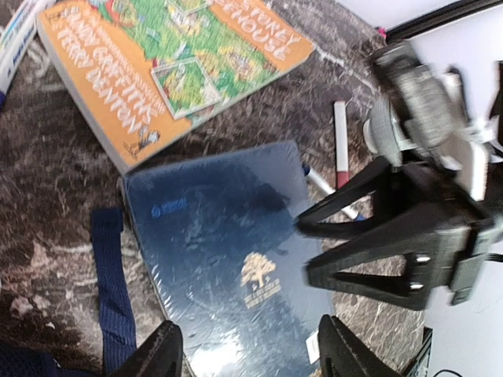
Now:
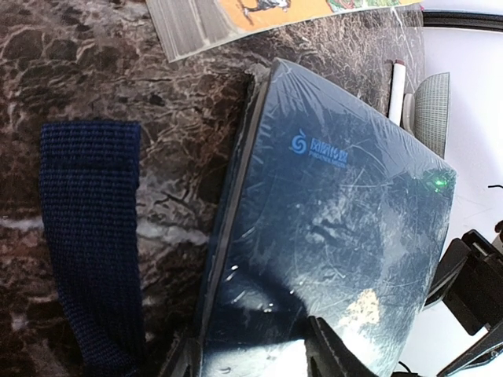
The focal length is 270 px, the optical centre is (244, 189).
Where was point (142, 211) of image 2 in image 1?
[123, 244]
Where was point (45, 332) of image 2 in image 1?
[81, 301]
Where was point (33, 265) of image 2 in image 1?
[76, 267]
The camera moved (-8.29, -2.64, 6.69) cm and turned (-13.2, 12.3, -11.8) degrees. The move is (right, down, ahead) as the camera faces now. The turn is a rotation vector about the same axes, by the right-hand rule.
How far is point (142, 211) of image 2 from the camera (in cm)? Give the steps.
Same point in image 1: (123, 244)
Lens distortion: too large to triangulate
Depth by eye: about 7.4 cm
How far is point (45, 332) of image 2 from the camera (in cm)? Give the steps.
Same point in image 1: (81, 301)
Lens distortion: too large to triangulate
Depth by eye: about 5.5 cm
